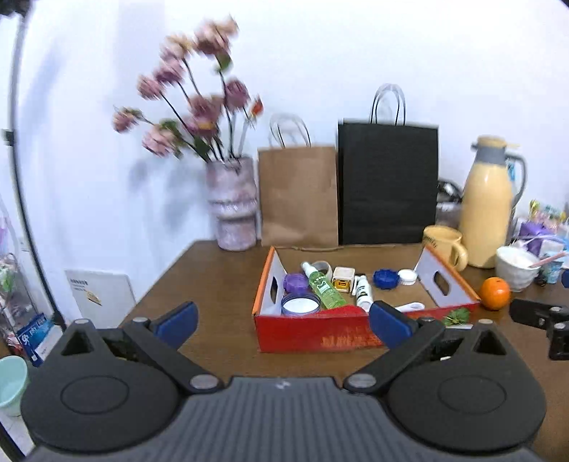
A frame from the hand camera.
The depth at the surface at (430, 237) is 0.546 meters.
The straight-line distance between the surface at (365, 326) and the surface at (476, 220) is 0.429 meters.
Of the surface at (173, 451) and the surface at (476, 220), the lower depth value goes to the surface at (173, 451).
The camera sees the surface at (167, 24) at a depth of 0.607 meters.
